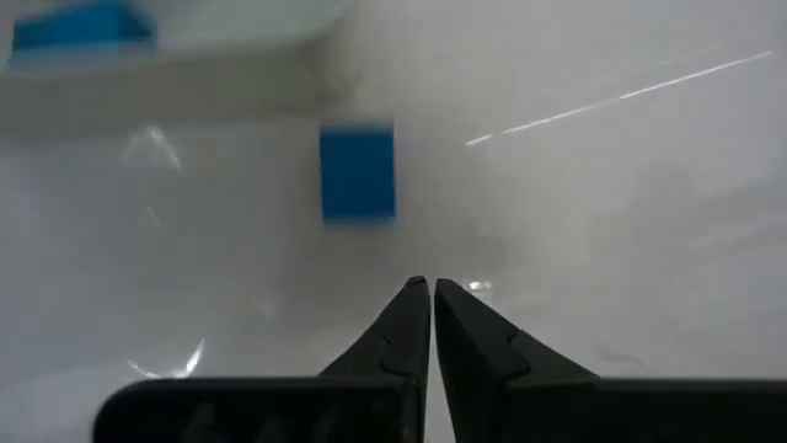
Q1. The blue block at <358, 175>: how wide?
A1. About 29 millimetres, judging by the image.

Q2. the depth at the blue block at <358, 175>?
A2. It's roughly 155 millimetres from the lens.

